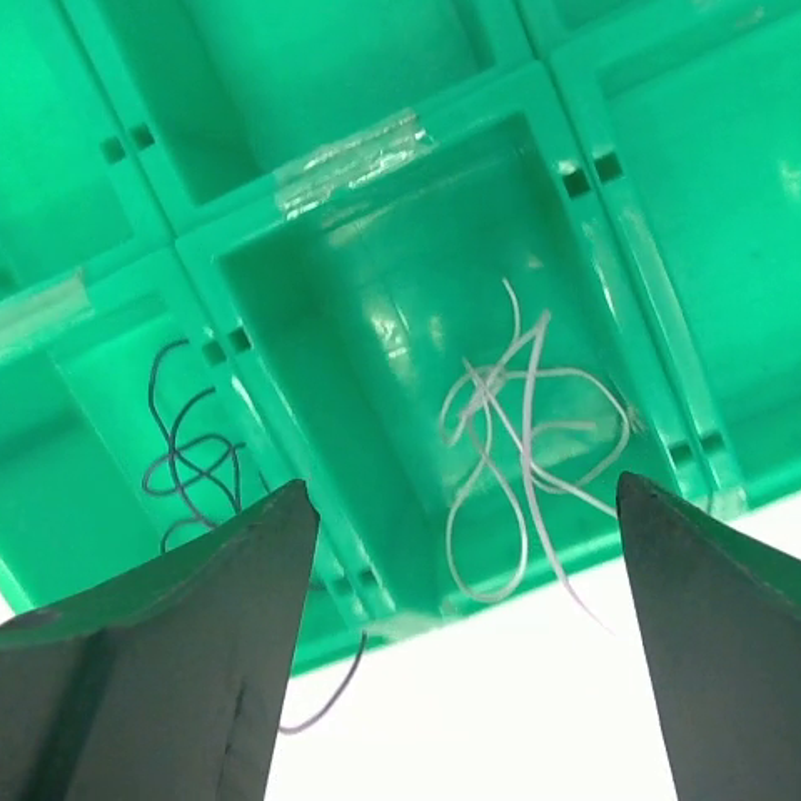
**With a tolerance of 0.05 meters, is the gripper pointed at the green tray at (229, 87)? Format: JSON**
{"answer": false}

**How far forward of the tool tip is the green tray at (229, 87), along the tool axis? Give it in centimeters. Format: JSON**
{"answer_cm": 18.0}

